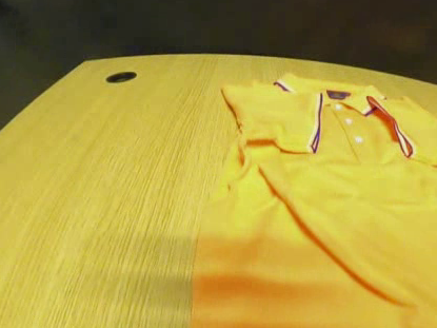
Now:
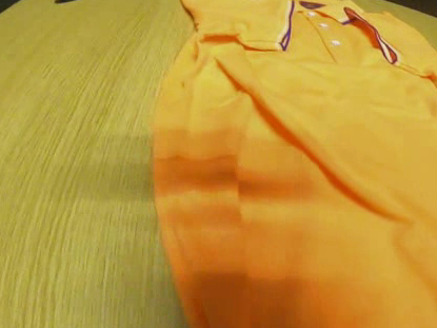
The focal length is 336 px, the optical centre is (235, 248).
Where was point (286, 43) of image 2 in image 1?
[316, 145]
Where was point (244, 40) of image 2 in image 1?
[281, 143]
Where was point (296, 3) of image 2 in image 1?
[324, 95]
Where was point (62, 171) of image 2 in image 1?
[137, 262]
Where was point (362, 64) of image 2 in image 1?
[381, 161]
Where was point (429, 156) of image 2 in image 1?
[434, 246]
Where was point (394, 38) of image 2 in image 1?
[411, 127]
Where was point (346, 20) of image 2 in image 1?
[369, 111]
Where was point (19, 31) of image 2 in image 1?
[77, 113]
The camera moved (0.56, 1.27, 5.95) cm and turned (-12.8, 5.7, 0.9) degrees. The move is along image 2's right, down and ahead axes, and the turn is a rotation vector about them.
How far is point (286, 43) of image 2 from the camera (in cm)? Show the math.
Same point in image 1: (316, 145)
Lens distortion: too large to triangulate
Estimated depth ≈ 26.4 cm
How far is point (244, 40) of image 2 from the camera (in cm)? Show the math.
Same point in image 1: (281, 143)
Lens distortion: too large to triangulate
Estimated depth ≈ 25.5 cm
